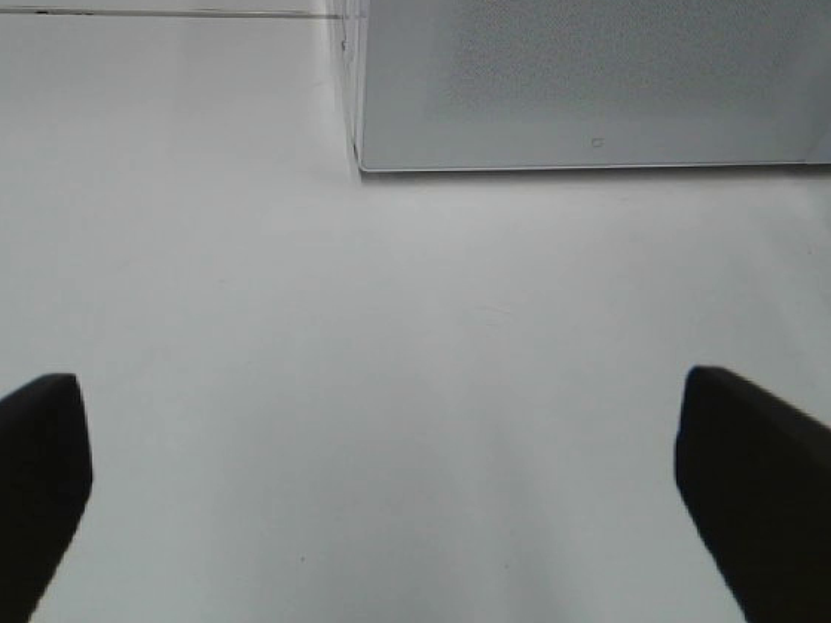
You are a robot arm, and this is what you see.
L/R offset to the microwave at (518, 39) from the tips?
right: 3.4 inches
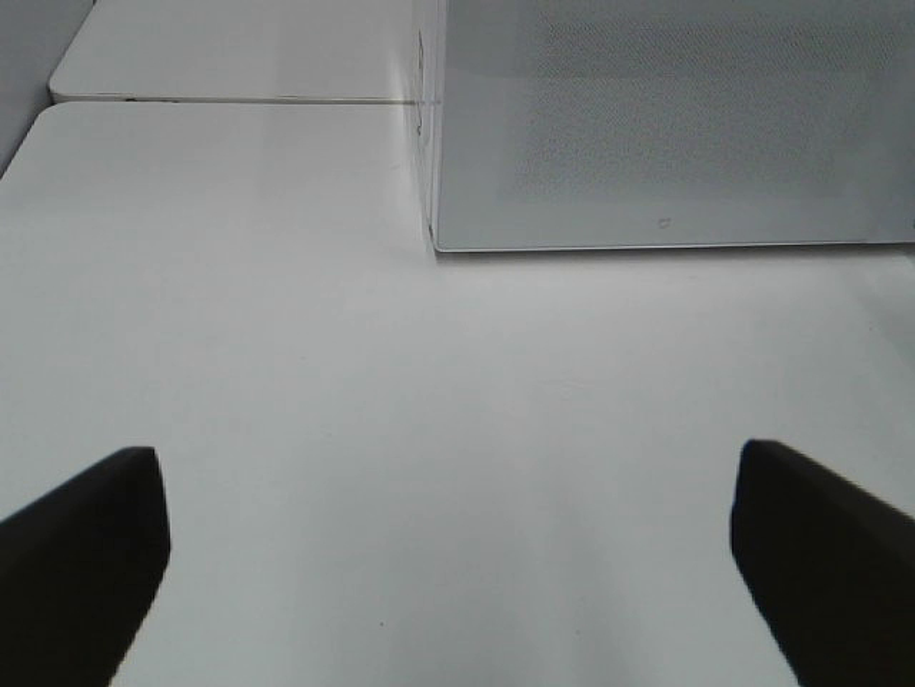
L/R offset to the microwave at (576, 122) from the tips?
right: 3.3 inches
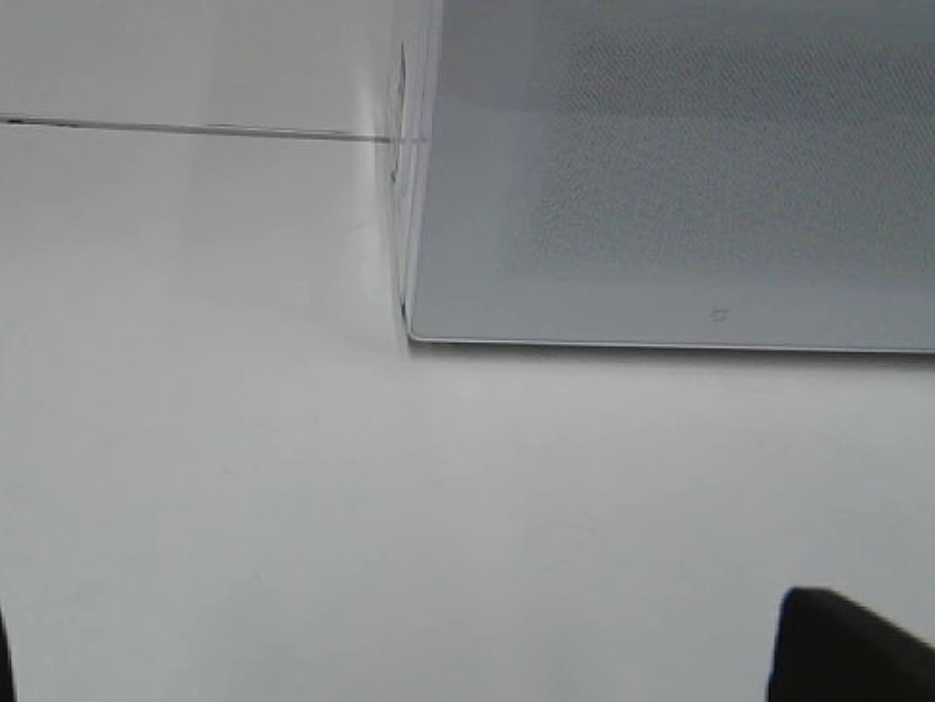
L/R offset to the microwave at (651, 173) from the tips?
right: 5.0 inches
